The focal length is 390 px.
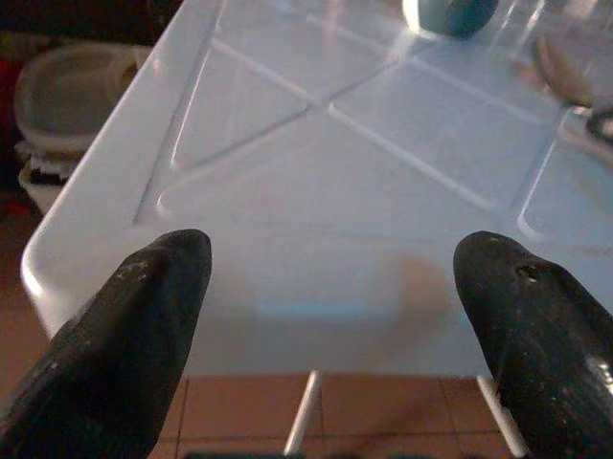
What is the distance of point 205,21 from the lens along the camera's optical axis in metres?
0.278

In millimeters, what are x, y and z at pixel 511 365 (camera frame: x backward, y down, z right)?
(-73, 26, 38)

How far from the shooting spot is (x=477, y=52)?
1.049 ft

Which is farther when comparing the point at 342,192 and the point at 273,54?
the point at 273,54

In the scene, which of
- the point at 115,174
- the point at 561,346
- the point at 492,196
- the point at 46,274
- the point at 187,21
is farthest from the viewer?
the point at 187,21

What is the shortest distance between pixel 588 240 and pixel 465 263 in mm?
104

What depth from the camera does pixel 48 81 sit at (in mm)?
923

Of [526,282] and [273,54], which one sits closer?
[526,282]

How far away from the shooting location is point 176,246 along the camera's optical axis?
8.3 cm

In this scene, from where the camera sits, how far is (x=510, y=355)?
7.4 centimetres

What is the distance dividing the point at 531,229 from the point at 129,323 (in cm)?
15.8

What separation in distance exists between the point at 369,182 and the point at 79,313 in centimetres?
12.3

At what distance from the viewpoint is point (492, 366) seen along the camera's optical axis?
0.080m

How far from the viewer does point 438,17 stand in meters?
0.321

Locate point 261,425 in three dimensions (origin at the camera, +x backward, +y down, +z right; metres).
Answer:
(-0.763, 0.387, -0.093)

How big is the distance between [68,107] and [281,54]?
2.794 feet

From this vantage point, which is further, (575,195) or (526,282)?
(575,195)

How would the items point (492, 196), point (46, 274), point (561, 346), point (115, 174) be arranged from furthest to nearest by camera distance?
point (492, 196), point (115, 174), point (46, 274), point (561, 346)

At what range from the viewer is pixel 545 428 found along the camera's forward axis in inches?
2.55

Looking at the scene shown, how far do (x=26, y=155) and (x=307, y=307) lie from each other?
3.227 ft

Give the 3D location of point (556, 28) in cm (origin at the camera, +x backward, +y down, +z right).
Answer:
(-42.1, -21.7, 26.8)

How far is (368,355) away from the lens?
12.0cm
